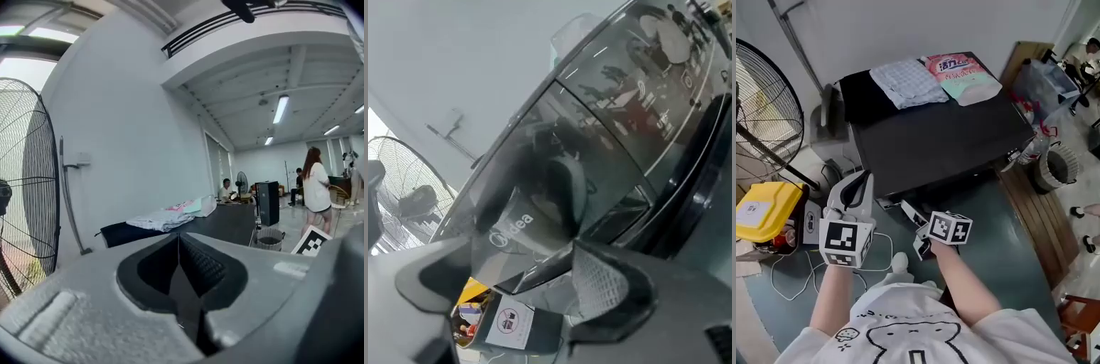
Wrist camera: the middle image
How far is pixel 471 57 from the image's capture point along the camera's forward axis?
1.808ft

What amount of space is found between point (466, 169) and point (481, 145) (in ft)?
0.574

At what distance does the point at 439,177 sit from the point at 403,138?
39.7 centimetres

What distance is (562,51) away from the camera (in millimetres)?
225

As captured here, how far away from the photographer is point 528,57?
0.628 metres

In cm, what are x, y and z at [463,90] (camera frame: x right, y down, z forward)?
(-47.9, -53.1, 60.5)

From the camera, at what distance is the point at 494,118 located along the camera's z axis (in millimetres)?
697

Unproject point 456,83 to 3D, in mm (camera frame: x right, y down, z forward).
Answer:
(-524, -580, 579)

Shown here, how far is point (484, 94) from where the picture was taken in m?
0.642

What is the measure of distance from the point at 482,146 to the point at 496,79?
40.7cm

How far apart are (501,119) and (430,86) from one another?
51.6 centimetres

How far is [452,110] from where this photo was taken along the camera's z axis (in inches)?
24.56

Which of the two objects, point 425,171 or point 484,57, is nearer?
point 484,57

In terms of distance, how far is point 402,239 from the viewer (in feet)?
3.402

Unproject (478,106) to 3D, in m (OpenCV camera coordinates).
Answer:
(-0.395, -0.430, 0.656)

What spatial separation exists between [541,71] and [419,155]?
93.3 centimetres

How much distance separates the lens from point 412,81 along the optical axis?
1.595 ft

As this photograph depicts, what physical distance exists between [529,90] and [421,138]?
2.413ft

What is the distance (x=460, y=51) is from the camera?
518 mm
